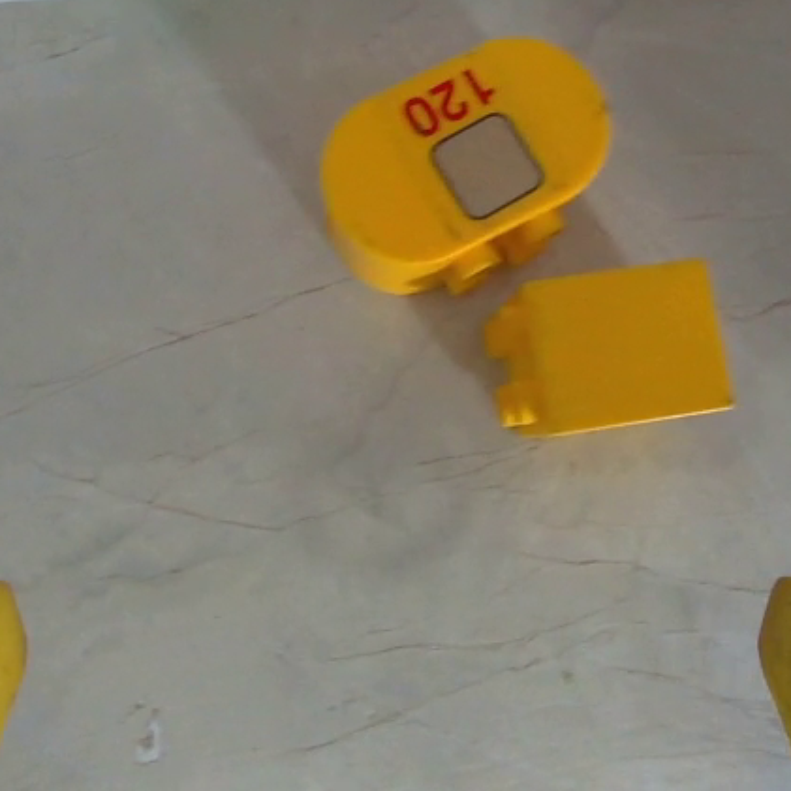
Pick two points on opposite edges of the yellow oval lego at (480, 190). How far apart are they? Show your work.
True size ≈ 4.7 cm
Opposite edges: (423, 75), (516, 262)
Apparent size = √((516 - 423)² + (262 - 75)²) = 209 px
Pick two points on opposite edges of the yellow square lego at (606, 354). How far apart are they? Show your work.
True size ≈ 3.2 cm
Opposite edges: (593, 273), (618, 427)
Apparent size = √((618 - 593)² + (427 - 273)²) = 156 px
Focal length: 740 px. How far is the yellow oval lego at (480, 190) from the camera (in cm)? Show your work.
Distance = focal length · true size / apparent size = 740 · 4.7 / 209 = 16.6 cm
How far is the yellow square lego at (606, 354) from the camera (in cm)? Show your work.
Distance = focal length · true size / apparent size = 740 · 3.2 / 156 = 15.2 cm
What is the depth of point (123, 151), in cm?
18.4
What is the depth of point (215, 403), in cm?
17.6
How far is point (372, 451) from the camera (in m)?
0.176
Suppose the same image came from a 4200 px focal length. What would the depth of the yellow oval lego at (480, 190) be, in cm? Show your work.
Distance = focal length · true size / apparent size = 4200 · 4.7 / 209 = 94.4 cm
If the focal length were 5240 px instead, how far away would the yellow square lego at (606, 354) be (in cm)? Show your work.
Distance = focal length · true size / apparent size = 5240 · 3.2 / 156 = 107.5 cm
